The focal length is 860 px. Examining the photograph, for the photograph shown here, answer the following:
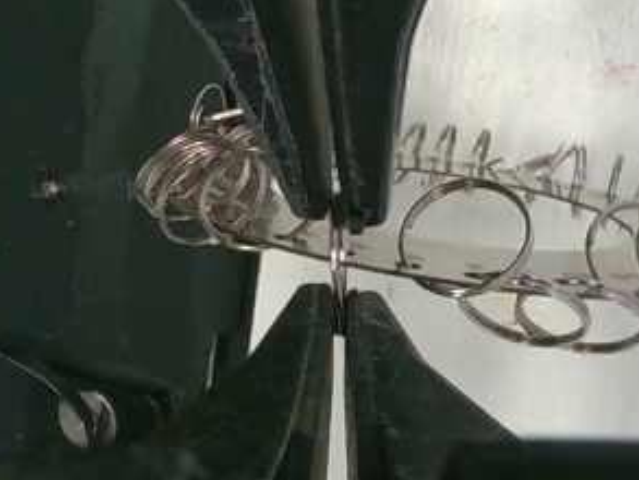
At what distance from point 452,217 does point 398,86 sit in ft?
0.69

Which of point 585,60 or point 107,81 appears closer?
point 585,60

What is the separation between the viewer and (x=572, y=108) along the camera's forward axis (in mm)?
307

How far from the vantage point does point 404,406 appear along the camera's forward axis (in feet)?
0.30

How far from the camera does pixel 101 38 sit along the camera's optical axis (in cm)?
36.4

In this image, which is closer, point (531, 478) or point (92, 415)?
point (531, 478)

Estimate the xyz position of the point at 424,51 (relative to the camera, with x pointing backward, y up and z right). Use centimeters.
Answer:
(-32.1, 7.1, 4.0)

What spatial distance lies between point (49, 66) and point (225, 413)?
319mm

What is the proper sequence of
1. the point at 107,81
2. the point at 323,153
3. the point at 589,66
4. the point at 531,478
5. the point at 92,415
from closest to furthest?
the point at 531,478, the point at 323,153, the point at 589,66, the point at 107,81, the point at 92,415

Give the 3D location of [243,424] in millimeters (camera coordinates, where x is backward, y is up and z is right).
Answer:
(-87, -18, -7)

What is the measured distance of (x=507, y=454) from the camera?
1.35 inches

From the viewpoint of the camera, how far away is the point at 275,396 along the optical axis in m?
0.10

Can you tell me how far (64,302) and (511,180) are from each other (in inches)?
8.34

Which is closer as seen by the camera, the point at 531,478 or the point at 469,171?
the point at 531,478

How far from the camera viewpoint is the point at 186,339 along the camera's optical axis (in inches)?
15.04

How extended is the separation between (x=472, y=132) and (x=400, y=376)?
0.23 meters

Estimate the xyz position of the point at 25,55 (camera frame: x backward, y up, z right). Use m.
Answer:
(-0.377, 0.081, -0.129)

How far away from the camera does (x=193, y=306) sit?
1.238 ft

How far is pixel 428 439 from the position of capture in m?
0.08

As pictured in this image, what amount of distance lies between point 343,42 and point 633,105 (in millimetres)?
231

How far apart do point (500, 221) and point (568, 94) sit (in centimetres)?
5.2

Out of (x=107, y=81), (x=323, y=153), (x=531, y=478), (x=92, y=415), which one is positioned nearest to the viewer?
(x=531, y=478)

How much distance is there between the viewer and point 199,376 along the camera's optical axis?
385 mm
